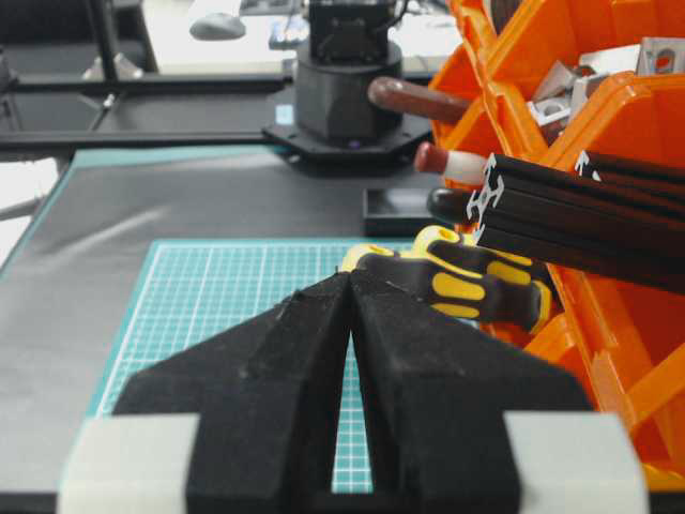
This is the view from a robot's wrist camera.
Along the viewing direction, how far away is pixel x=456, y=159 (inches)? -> 16.0 in.
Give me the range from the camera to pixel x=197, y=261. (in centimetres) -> Maybe 57.6 cm.
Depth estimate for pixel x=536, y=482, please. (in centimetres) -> Around 6.4 cm.
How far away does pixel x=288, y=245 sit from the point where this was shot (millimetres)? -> Somewhere near 589 mm.
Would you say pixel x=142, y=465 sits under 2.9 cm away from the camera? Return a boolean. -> False
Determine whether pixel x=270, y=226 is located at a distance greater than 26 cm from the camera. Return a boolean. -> True
